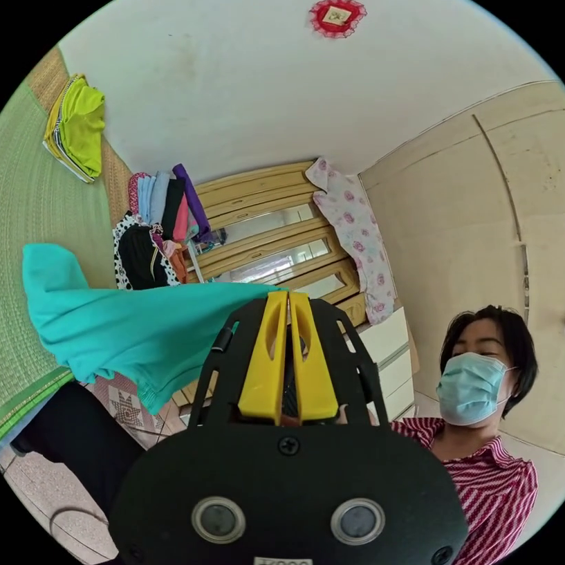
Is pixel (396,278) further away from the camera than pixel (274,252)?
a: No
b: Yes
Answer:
b
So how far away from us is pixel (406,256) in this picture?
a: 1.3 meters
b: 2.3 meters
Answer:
b
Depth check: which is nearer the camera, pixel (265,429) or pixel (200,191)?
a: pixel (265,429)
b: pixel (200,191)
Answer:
a
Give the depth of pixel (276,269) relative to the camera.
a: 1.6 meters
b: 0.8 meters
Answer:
a
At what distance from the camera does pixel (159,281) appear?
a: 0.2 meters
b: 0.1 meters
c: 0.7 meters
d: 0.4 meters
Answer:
c
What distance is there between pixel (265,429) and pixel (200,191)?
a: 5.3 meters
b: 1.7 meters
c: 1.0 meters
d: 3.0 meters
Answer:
b
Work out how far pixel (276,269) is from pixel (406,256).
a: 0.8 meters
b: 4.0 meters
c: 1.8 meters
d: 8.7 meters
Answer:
c
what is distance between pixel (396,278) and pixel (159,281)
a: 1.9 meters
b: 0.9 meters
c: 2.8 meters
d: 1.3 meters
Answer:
c
